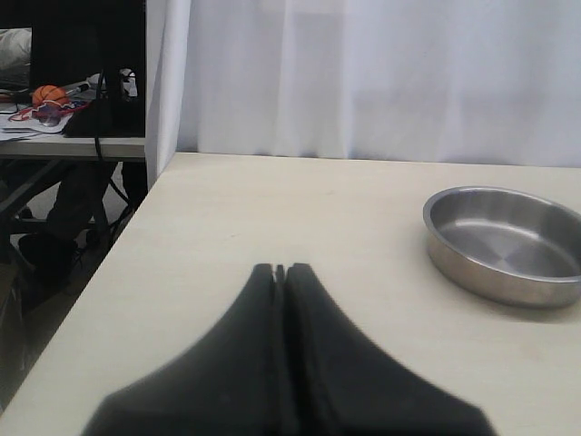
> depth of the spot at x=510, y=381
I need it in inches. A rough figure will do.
About 13 in
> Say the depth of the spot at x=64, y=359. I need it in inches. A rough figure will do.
About 14 in
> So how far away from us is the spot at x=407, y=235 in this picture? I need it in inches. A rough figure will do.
About 20 in
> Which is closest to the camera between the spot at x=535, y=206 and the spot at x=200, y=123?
The spot at x=535, y=206
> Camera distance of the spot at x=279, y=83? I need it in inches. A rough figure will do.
About 26 in
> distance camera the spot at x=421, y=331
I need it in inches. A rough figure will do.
About 15 in
